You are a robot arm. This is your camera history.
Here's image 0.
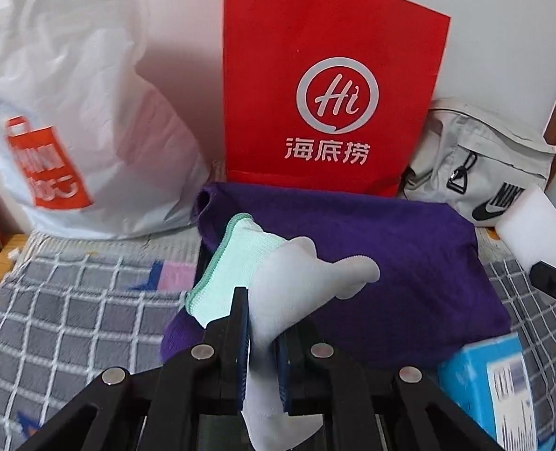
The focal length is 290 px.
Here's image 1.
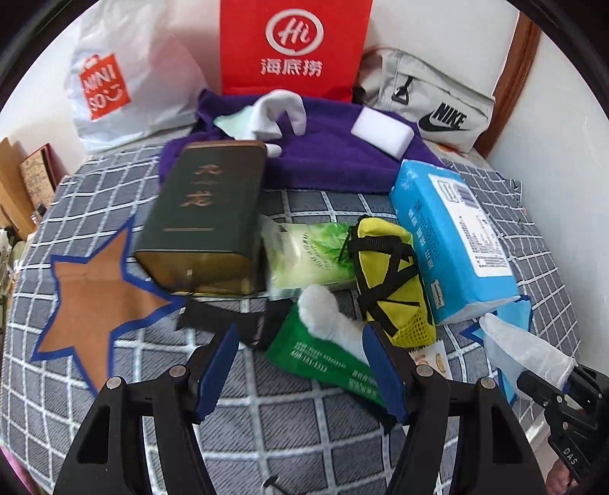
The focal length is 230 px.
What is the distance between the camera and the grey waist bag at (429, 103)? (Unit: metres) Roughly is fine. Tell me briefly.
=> 0.31 metres.
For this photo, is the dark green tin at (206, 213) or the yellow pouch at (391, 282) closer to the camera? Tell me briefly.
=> The dark green tin is closer.
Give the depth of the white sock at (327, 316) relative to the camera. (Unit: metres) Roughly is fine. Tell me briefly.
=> Its depth is about 0.14 metres.
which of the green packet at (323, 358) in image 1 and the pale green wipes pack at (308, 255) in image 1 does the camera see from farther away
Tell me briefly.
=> The pale green wipes pack is more distant.
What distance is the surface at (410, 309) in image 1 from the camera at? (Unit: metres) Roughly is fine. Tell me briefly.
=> 0.15 metres.
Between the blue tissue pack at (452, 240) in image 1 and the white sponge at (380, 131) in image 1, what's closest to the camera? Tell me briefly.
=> The blue tissue pack is nearer the lens.
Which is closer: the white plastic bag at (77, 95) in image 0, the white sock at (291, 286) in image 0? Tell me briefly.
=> The closer one is the white sock.
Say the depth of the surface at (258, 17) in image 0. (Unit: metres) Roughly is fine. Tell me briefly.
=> Approximately 0.20 metres.
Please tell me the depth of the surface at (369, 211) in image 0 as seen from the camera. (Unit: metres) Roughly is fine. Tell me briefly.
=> Roughly 0.35 metres.
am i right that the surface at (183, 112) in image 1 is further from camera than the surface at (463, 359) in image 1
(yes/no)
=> Yes.
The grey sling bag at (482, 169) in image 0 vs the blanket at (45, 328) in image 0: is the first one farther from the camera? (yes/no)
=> Yes.
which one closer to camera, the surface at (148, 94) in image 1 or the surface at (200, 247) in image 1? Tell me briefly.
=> The surface at (200, 247) in image 1 is closer to the camera.
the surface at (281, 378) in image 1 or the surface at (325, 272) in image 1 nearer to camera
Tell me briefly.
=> The surface at (281, 378) in image 1.
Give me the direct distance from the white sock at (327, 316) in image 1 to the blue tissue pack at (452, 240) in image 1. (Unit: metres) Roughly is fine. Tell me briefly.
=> Straight line: 0.12 metres.
